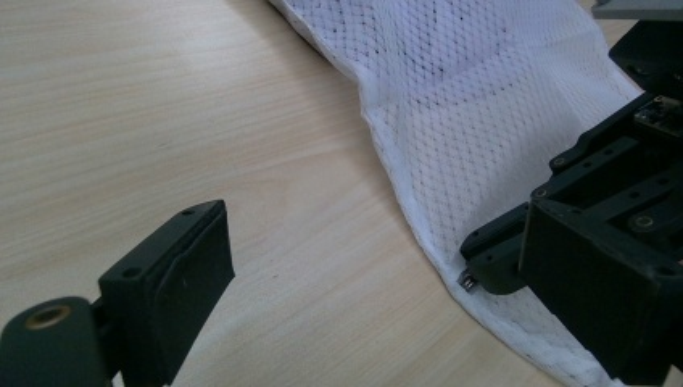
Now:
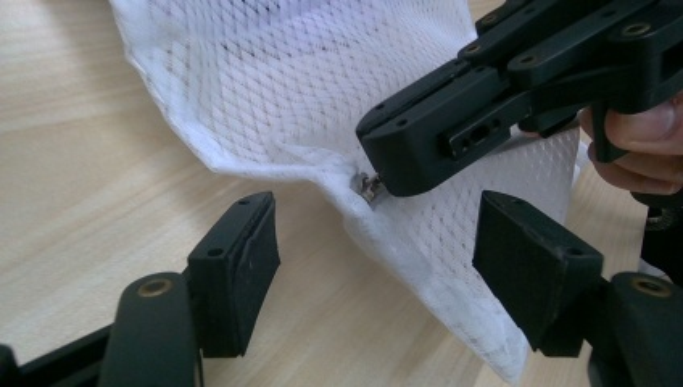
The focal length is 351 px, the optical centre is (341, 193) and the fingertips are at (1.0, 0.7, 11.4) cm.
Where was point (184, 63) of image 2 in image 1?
[395, 118]
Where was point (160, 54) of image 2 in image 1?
[381, 112]
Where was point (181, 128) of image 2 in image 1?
[388, 164]
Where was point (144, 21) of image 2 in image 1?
[375, 91]
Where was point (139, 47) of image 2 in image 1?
[370, 108]
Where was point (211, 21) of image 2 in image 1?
[402, 86]
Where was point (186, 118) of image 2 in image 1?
[394, 154]
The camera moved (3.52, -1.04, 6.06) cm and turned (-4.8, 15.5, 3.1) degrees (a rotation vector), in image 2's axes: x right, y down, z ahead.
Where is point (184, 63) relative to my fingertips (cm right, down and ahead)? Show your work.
In image 1: (395, 118)
Lens distortion: small
Corrected for the turn = (395, 118) rotated by (4.8, -15.5, -3.1) degrees = (295, 86)
Parallax in x = 295 − 184 = 111 px
Pixels from centre = 295 − 341 = -46 px
Depth = (focal length × move right − pixels from centre × move ahead) ÷ parallax = (351 × 3.52 − (-46) × 6.06) ÷ 111 = (1235.52 − (-278.76)) ÷ 111 = 1514.28 ÷ 111 = 13.6 cm
Right of the camera = (x − centre x) × depth ÷ focal length = (184 − 341) × 13.6 ÷ 351 = -6.1 cm
Down from the camera = (y − centre y) × depth ÷ focal length = (63 − 193) × 13.6 ÷ 351 = -5.0 cm
Offset = (right, down, depth) − fingertips = (-6.1, -5.0, 13.6) − (1.0, 0.7, 11.4) = (-7.1, -5.7, 2.2) cm
Between the fingers? no
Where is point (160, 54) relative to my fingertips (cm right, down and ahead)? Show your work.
In image 1: (381, 112)
Lens distortion: small
Corrected for the turn = (381, 112) rotated by (4.8, -15.5, -3.1) degrees = (280, 80)
Parallax in x = 280 − 160 = 120 px
Pixels from centre = 280 − 341 = -61 px
Depth = (focal length × move right − pixels from centre × move ahead) ÷ parallax = (351 × 3.52 − (-61) × 6.06) ÷ 120 = (1235.52 − (-369.66)) ÷ 120 = 1605.18 ÷ 120 = 13.4 cm
Right of the camera = (x − centre x) × depth ÷ focal length = (160 − 341) × 13.4 ÷ 351 = -6.9 cm
Down from the camera = (y − centre y) × depth ÷ focal length = (54 − 193) × 13.4 ÷ 351 = -5.3 cm
Offset = (right, down, depth) − fingertips = (-6.9, -5.3, 13.4) − (1.0, 0.7, 11.4) = (-7.9, -6.0, 2.0) cm
Between the fingers? no
